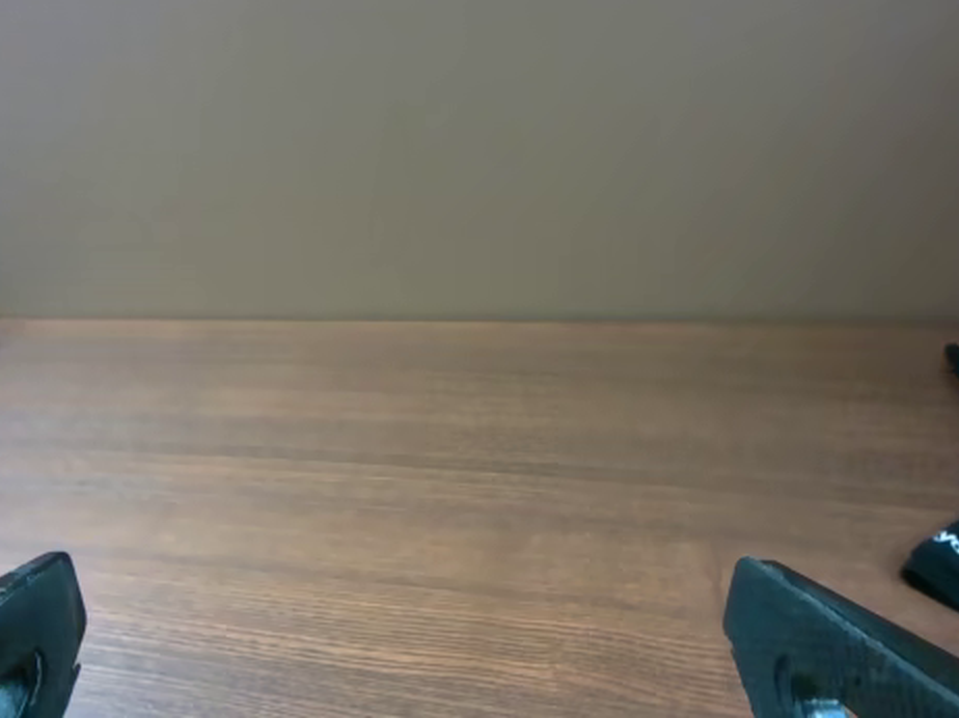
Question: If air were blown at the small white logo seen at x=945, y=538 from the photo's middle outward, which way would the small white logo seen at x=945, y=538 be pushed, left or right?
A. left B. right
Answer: B

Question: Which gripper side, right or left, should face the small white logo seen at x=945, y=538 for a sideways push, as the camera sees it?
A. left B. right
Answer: B

